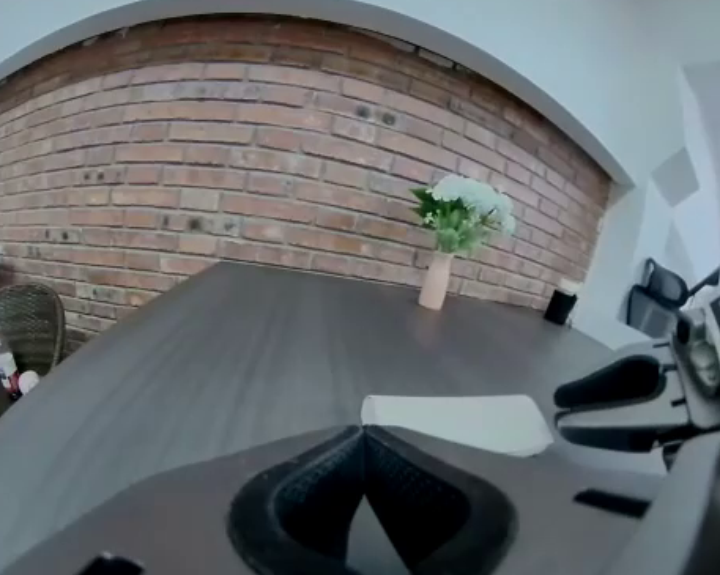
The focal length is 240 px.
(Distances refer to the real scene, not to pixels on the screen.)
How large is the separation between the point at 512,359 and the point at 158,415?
1.517 feet

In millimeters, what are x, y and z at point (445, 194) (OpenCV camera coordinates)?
(159, -177, 422)

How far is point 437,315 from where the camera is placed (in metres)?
0.492

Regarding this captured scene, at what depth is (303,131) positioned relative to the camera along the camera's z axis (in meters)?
0.538

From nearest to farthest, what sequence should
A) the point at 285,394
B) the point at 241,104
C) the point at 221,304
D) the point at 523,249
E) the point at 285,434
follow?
1. the point at 285,434
2. the point at 285,394
3. the point at 221,304
4. the point at 241,104
5. the point at 523,249

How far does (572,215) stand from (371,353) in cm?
102.8

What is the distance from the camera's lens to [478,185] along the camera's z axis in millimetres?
412

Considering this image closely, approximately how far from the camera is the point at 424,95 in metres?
0.556

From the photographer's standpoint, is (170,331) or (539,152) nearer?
(170,331)

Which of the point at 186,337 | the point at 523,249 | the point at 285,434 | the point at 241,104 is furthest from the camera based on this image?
the point at 523,249

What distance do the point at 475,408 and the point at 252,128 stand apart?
0.708 m

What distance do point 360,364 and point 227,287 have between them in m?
0.300

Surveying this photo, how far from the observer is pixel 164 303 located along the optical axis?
0.295m

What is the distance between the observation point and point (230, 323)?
0.288 meters

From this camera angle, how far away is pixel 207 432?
13.3 cm

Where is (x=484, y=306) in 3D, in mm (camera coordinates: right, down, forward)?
(381, 54, 677)

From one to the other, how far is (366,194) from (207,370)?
55.3 centimetres

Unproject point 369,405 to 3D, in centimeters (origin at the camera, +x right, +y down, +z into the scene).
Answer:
(0.7, 9.1, 16.9)

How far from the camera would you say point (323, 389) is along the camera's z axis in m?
0.209

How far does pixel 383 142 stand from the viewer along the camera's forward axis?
58.0 cm

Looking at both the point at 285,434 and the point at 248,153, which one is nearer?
the point at 285,434

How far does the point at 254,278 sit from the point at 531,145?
37.16 inches

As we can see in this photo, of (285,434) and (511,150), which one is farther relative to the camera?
(511,150)
